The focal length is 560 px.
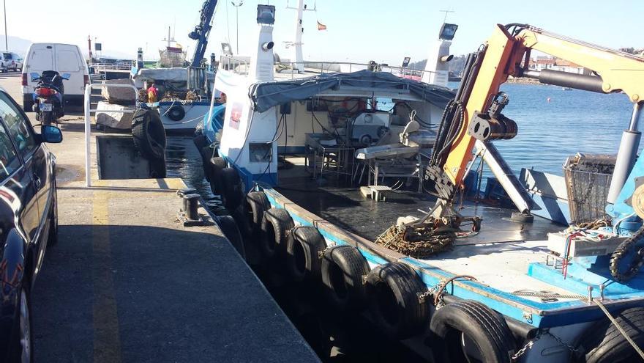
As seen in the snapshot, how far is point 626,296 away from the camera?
498 centimetres

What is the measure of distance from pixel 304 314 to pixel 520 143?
23951 mm

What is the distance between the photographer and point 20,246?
3.20 m

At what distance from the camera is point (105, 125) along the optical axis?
12594 millimetres

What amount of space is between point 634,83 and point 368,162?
17.2 feet

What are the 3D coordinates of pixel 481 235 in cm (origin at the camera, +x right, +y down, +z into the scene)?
(216, 72, 750)

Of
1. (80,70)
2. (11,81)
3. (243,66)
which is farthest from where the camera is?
(11,81)

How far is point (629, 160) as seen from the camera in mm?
5441

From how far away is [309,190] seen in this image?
10070 mm

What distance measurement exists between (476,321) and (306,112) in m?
8.72

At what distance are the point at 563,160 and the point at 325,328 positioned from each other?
2047 centimetres

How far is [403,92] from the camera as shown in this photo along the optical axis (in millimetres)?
10609

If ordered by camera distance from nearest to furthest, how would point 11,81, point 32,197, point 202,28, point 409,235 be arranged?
point 32,197
point 409,235
point 202,28
point 11,81

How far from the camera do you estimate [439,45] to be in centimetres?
1120

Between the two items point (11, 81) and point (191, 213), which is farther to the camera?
point (11, 81)

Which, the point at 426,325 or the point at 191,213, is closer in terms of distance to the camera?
the point at 426,325

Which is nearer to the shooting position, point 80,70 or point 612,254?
point 612,254

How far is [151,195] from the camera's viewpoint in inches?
308

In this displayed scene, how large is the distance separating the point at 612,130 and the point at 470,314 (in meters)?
34.8

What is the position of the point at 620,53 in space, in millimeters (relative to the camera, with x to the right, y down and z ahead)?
(2901, -1239, 5402)

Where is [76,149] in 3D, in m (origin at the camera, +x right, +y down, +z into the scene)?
(-4.83, -0.62, 10.91)

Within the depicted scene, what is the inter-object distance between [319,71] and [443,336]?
32.6 ft

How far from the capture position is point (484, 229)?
781cm
